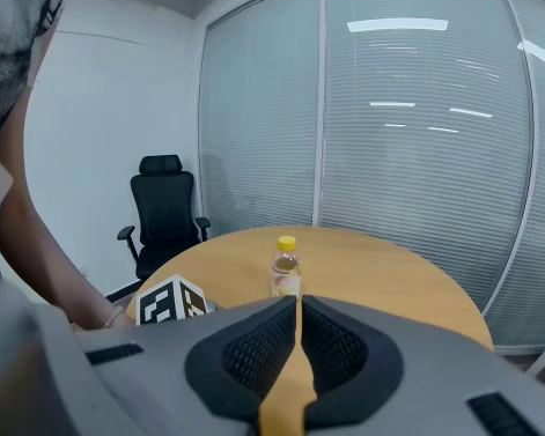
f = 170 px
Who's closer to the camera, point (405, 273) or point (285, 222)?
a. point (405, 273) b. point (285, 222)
a
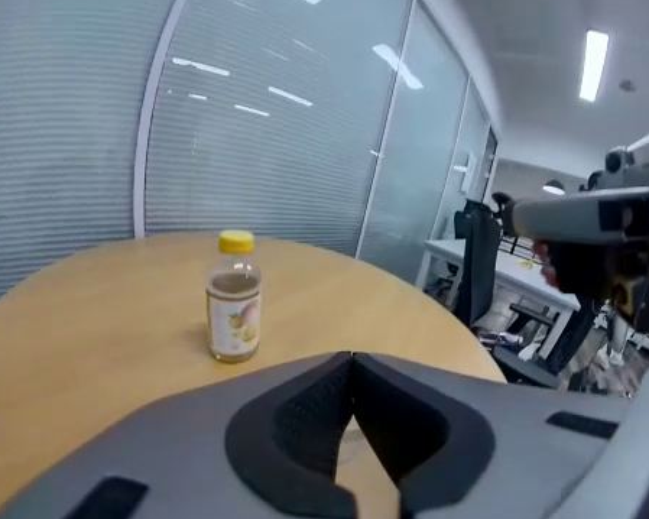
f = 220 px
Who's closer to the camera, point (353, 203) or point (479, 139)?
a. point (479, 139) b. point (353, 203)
b
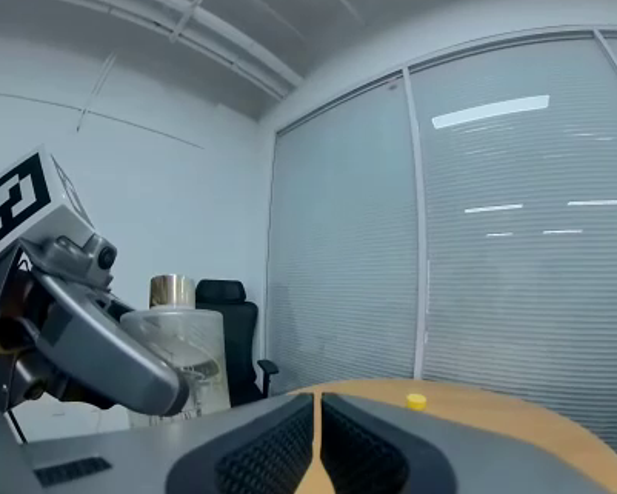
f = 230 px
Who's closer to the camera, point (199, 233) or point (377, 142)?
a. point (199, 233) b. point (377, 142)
b
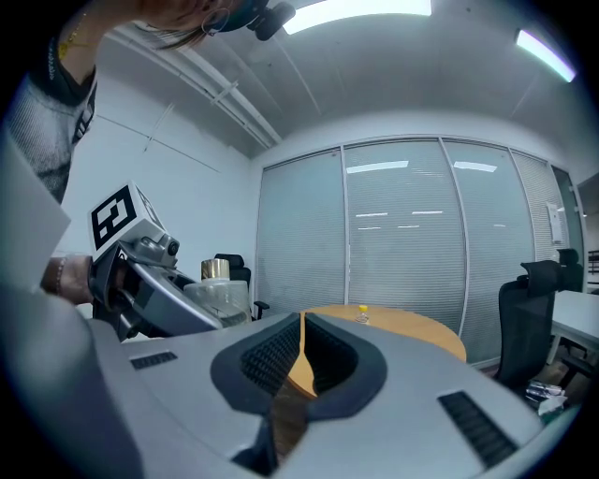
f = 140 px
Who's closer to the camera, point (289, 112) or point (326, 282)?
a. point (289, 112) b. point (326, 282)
b
